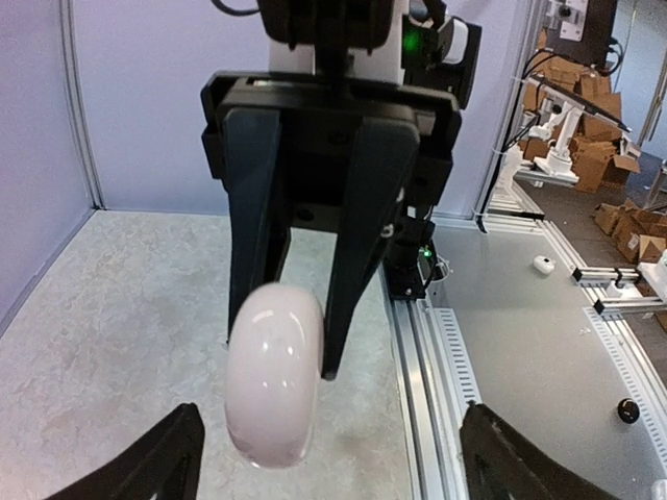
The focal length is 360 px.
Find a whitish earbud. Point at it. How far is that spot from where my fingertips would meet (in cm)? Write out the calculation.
Where the fingertips would meet: pixel (331, 429), depth ≈ 9.3 cm
Whitish earbud: pixel (274, 367), depth ≈ 7.0 cm
Ahead = object depth − fingertip depth = 7.0 − 9.3 = -2.3 cm
Right of the fingertips ≈ -1.2 cm
Down from the fingertips ≈ -2.7 cm
Distance = √(ahead² + right² + down²) = √((-2.3)² + (-1.2)² + (-2.7)²) = 3.7 cm
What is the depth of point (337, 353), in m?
0.10
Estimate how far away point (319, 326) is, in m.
0.08
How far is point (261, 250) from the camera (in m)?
0.10
